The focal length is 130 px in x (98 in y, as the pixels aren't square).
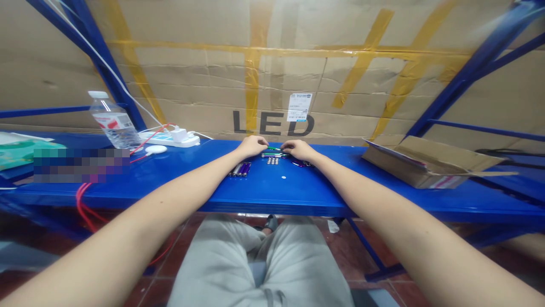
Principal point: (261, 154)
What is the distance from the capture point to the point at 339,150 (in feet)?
1.905

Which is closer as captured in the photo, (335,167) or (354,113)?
(335,167)

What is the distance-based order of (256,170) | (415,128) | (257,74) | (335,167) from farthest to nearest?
(415,128), (257,74), (256,170), (335,167)

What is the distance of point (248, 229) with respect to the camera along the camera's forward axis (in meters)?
0.663

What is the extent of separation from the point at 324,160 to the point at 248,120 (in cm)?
35.8

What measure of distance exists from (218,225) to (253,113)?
0.561m

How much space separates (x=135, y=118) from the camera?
524 mm

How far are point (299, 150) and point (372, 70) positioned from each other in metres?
0.399

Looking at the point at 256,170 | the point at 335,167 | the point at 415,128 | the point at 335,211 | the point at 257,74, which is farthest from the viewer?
the point at 415,128

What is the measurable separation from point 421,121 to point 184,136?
917mm

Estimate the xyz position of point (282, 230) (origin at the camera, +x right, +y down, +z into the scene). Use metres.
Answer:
(0.082, 0.401, 0.534)

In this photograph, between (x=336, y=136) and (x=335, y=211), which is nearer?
(x=335, y=211)

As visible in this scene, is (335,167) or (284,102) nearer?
(335,167)

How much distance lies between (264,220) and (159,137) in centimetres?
100.2

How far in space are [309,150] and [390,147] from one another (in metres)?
0.345

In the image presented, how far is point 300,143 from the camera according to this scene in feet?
1.350

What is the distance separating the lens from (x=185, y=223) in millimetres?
1024

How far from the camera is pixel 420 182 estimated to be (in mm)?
326

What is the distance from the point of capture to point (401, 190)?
32.6 cm

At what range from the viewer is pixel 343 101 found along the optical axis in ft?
1.584

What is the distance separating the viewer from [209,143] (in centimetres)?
58.7

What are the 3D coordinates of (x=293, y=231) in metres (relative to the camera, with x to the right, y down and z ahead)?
(0.114, 0.371, 0.485)

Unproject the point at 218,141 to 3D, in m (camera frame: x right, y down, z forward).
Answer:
(-0.199, -0.074, 0.612)
